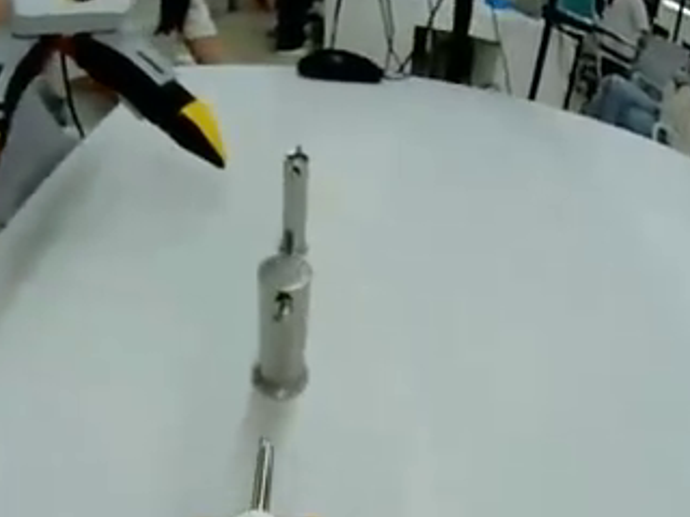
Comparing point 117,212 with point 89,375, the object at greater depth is point 117,212.
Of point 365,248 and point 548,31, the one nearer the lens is point 365,248.
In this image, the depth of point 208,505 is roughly 15.3 cm.
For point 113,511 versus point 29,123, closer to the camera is point 113,511.
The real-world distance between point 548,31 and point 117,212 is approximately 187.4 cm.
